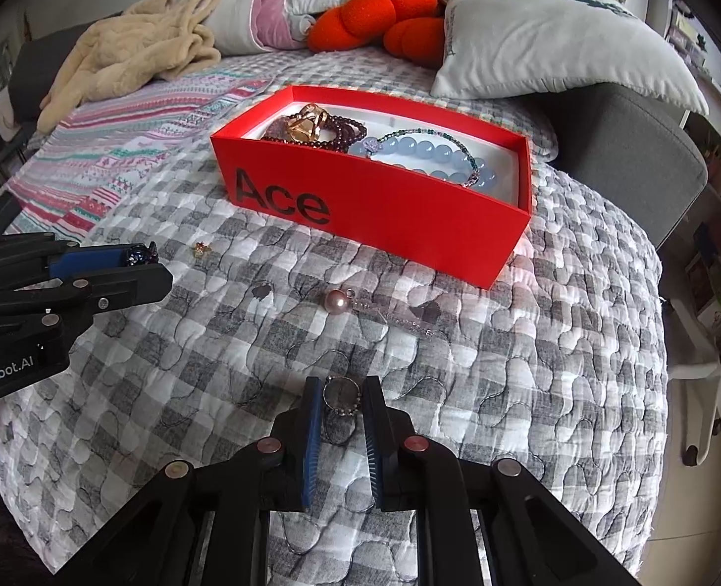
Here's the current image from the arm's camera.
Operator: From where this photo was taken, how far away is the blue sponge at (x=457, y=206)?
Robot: I can't answer that: there isn't a blue sponge in the photo.
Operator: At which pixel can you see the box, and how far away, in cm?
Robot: (x=402, y=206), 14.3 cm
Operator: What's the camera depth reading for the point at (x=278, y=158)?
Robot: 14.8 cm.
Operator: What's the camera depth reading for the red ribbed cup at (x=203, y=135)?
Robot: There isn't a red ribbed cup in this view.
